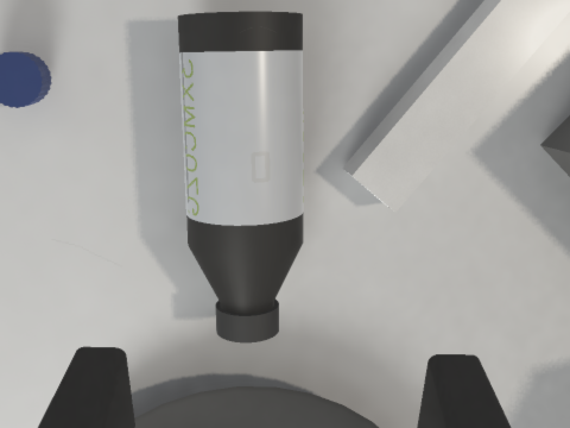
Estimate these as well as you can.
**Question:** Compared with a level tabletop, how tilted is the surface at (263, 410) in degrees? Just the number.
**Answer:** 21

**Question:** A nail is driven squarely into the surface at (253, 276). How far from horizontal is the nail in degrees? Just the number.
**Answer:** 64

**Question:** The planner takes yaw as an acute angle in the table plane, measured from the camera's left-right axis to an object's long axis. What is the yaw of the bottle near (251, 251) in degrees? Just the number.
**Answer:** 89

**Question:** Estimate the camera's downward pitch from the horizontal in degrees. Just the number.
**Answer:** 75

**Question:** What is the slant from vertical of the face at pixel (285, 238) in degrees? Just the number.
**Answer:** 53

